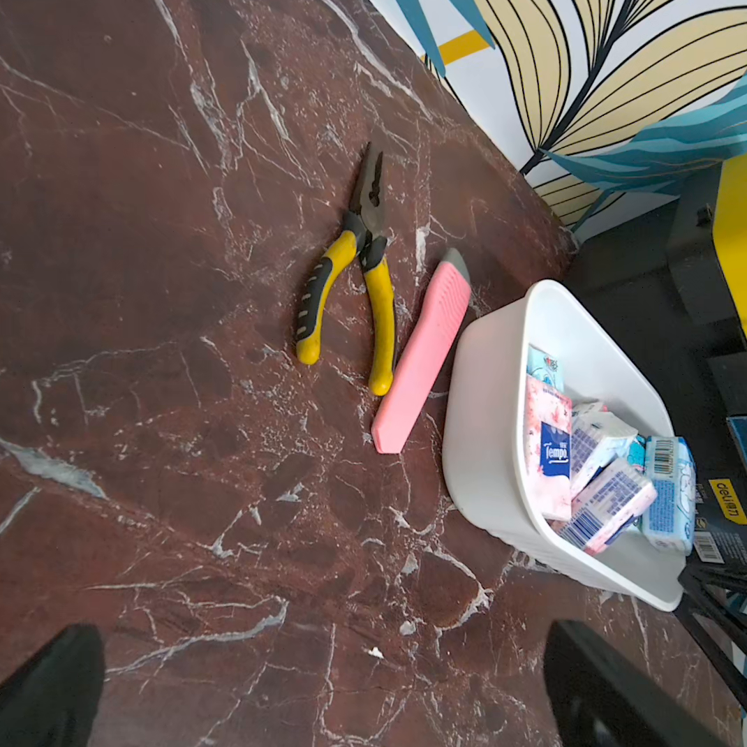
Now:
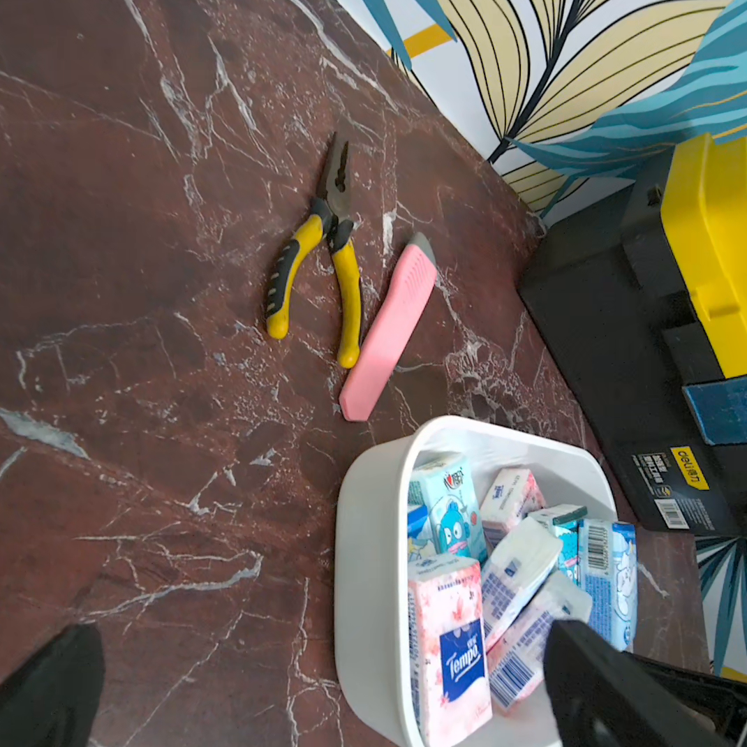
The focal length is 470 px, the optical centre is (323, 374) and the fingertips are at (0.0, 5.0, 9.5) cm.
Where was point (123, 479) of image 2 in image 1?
[142, 521]
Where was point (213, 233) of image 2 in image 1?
[242, 250]
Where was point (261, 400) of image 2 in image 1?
[289, 430]
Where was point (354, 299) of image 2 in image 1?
[387, 321]
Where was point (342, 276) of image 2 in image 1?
[375, 296]
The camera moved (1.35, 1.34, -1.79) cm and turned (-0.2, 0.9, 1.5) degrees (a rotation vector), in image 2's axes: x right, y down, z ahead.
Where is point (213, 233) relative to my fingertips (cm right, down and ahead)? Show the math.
Same point in image 1: (242, 250)
Lens distortion: small
Corrected for the turn = (242, 250) rotated by (0.2, -0.9, -1.5) degrees = (231, 250)
Parallax in x = 231 − 213 = 18 px
Pixels from centre = 231 − 323 = -92 px
Depth = (focal length × move right − pixels from centre × move ahead) / parallax = (470 × 1.35 − (-92) × (-1.79)) / 18 = (634.5 − 164.68) / 18 = 469.82 / 18 = 26.1 cm
Right of the camera ≈ -6.1 cm
Down from the camera ≈ -7.4 cm
From the fingertips = (right, down, depth) − fingertips = (-6.1, -7.4, 26.1) − (0.0, 5.0, 9.5) = (-6.1, -12.4, 16.6) cm
Is that point where the fingertips would close? no
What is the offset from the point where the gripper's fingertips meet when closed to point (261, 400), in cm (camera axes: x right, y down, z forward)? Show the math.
Same point in image 1: (289, 430)
Lens distortion: small
Corrected for the turn = (289, 430) rotated by (0.2, -0.9, -1.5) degrees = (283, 429)
Parallax in y = 429 − 400 = 29 px
Pixels from centre = 429 − 374 = 55 px
Depth = (focal length × move down − pixels from centre × move ahead) / parallax = (470 × 1.34 − 55 × (-1.79)) / 29 = (629.8 − (-98.45)) / 29 = 728.25 / 29 = 25.1 cm
Right of the camera = (x − centre x) × depth / focal length = (261 − 323) × 25.1 / 470 = -3.3 cm
Down from the camera = (y − centre y) × depth / focal length = (400 − 374) × 25.1 / 470 = 1.4 cm
From the fingertips = (right, down, depth) − fingertips = (-3.3, 1.4, 25.1) − (0.0, 5.0, 9.5) = (-3.3, -3.6, 15.6) cm
Is that point where the fingertips would close? no
